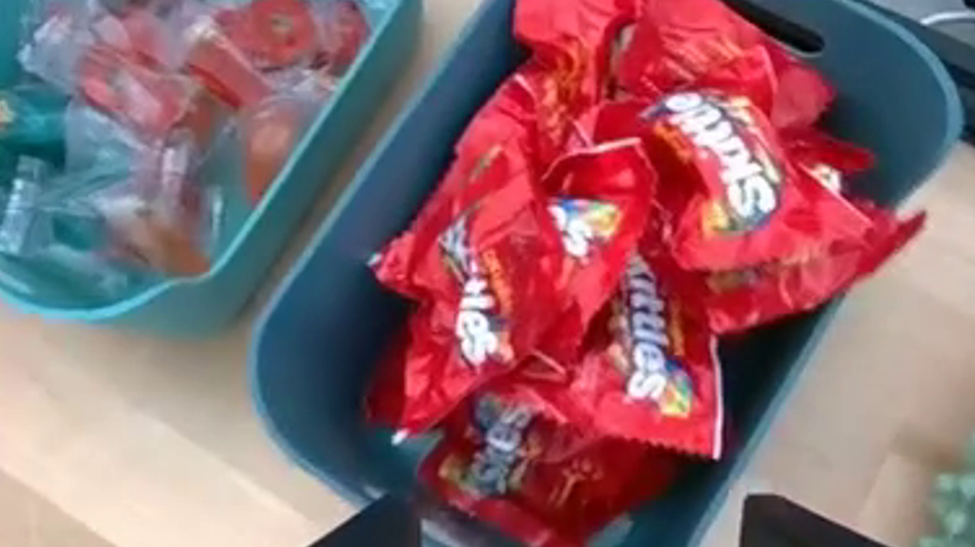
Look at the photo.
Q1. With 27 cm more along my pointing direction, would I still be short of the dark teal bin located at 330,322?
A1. No

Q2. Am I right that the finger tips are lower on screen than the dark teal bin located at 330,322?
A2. Yes

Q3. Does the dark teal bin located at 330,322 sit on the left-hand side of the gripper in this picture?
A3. Yes

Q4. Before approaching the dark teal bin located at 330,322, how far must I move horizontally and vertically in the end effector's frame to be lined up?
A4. Left 6.4 cm; down 2.2 cm

